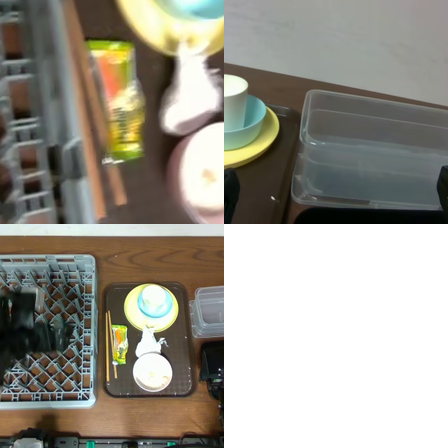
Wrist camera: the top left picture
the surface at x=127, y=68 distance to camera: 42.4 cm
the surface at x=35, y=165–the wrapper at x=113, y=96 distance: 11.5 cm
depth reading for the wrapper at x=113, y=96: 41.7 cm
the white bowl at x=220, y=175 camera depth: 45.6 cm
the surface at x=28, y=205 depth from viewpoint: 36.7 cm
